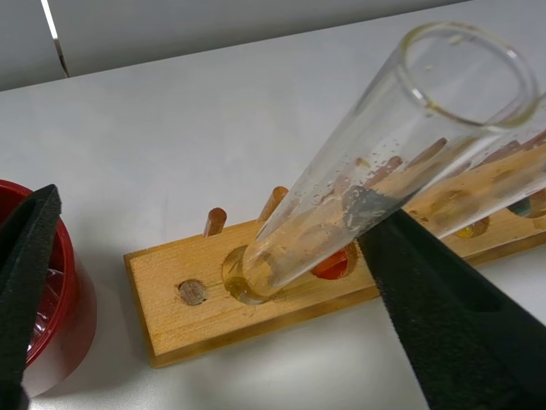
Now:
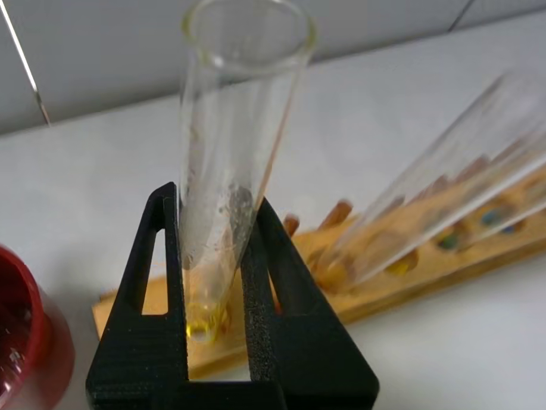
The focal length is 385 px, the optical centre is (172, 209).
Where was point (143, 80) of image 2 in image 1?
[172, 31]
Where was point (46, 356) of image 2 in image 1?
[77, 310]
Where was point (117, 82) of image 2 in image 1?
[144, 32]
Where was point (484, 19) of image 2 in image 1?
out of view
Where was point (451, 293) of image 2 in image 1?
[494, 268]
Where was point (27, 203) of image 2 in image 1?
[46, 157]
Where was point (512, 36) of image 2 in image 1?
out of view
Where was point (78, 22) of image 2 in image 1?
out of view
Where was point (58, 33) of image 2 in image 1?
out of view
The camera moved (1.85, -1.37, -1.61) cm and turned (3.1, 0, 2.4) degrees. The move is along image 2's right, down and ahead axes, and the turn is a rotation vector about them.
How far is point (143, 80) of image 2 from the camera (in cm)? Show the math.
Same point in image 1: (172, 31)
Lens distortion: small
Corrected for the turn = (172, 31) rotated by (-3.1, 0, -2.4) degrees = (165, 56)
Disparity in y = 56 - 80 = -24 px
Pixels from centre = 56 - 209 = -153 px
Depth = (focal length × move down - pixels from centre × move ahead) / disparity = (385 × (-1.37) - (-153) × (-1.61)) / (-24) = (-527.45 - 246.33) / (-24) = -773.78 / (-24) = 32.2 cm
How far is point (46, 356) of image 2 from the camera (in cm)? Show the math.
Same point in image 1: (77, 310)
Lens distortion: small
Corrected for the turn = (77, 310) rotated by (-3.1, 0, -2.4) degrees = (80, 337)
Disparity in x = 80 - 46 = 34 px
Pixels from centre = 80 - 172 = -92 px
Depth = (focal length × move right - pixels from centre × move ahead) / disparity = (385 × 1.85 - (-92) × (-1.61)) / 34 = (712.25 - 148.12) / 34 = 564.13 / 34 = 16.6 cm
